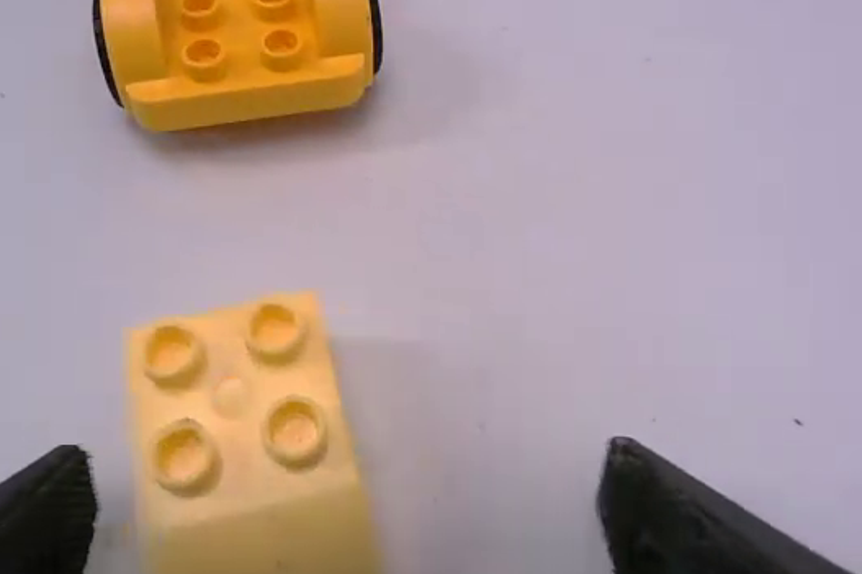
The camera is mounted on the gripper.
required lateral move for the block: left
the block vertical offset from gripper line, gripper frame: up 0.6 cm
